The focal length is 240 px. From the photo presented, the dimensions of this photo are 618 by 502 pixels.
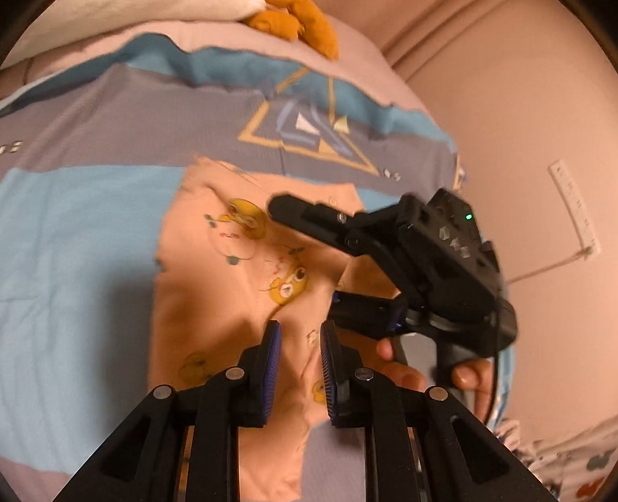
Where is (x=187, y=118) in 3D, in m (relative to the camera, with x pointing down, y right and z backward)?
(-0.150, -0.135, -0.219)

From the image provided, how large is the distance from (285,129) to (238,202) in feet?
0.650

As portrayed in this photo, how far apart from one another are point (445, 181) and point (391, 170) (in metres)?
0.199

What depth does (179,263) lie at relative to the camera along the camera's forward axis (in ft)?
0.411

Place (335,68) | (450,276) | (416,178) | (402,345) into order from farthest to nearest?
(416,178) → (335,68) → (402,345) → (450,276)

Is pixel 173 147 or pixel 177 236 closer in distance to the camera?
pixel 177 236

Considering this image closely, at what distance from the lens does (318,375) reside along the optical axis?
0.139 meters

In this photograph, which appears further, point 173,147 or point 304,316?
point 173,147

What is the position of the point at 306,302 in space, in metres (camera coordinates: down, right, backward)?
(0.031, -0.002, -0.147)

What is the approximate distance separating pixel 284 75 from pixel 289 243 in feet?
0.890

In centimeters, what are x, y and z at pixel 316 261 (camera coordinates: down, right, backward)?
(0.7, 0.5, -16.1)

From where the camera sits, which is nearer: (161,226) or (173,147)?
(161,226)

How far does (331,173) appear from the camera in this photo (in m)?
0.307

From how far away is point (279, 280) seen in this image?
0.145 meters

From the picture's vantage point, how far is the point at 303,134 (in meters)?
0.315

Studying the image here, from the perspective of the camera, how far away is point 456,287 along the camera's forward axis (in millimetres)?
102

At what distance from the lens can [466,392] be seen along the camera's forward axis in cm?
10.8

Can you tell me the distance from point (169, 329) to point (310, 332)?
0.277 ft

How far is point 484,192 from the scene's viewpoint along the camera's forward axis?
2.796ft

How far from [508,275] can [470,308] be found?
1.029 metres

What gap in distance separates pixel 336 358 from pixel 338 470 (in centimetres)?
16.4

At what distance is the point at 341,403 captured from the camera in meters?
0.060

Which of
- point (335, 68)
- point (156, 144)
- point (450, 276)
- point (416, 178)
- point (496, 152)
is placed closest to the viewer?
point (450, 276)
